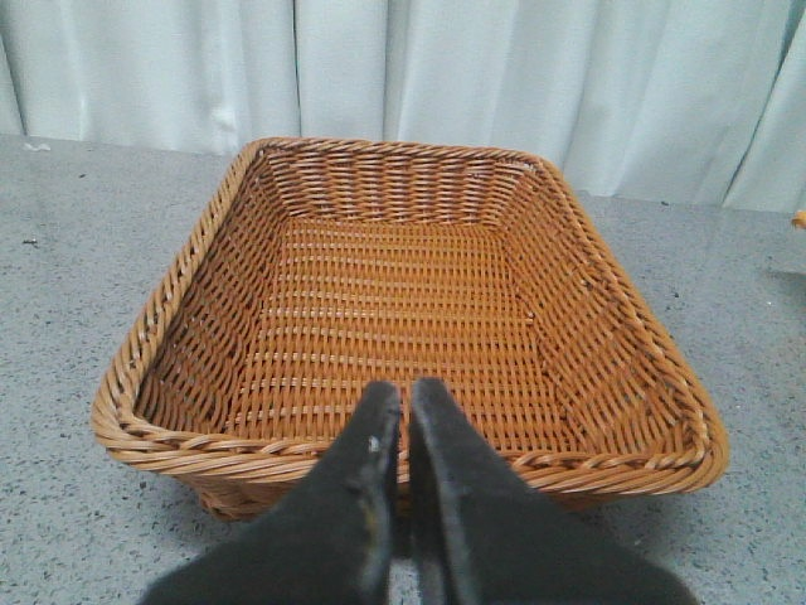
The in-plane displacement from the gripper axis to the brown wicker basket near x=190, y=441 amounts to 0.070 metres left and 0.054 metres down.
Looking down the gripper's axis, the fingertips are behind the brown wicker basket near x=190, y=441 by 0.081 metres.
